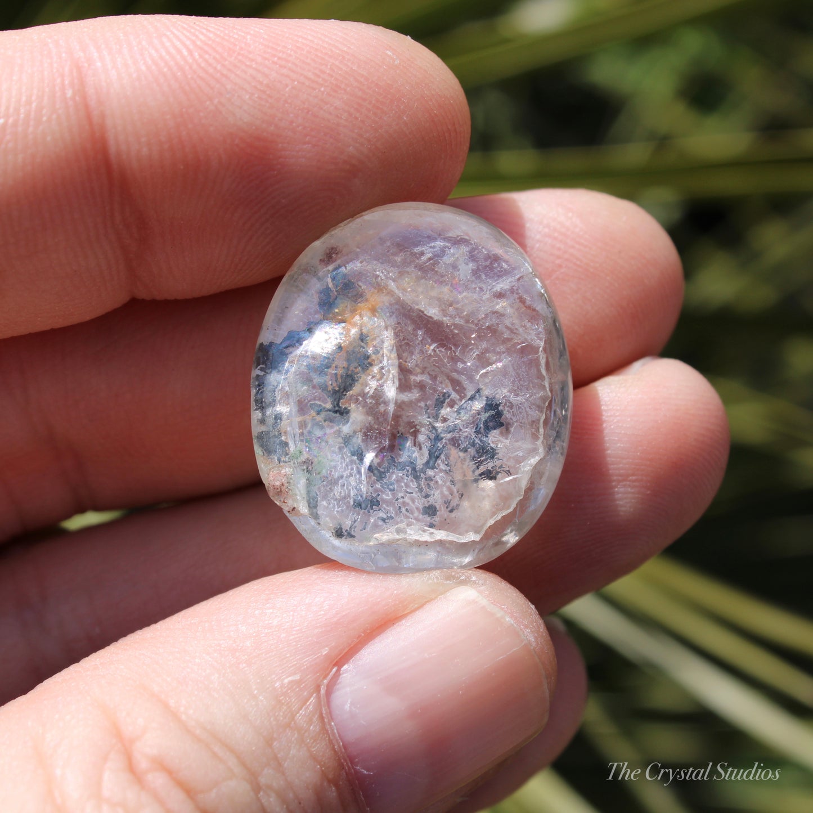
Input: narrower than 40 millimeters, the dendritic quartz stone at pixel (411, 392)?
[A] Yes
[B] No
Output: A
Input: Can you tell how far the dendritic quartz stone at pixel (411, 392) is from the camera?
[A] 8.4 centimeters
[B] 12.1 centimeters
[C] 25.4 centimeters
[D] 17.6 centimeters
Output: A
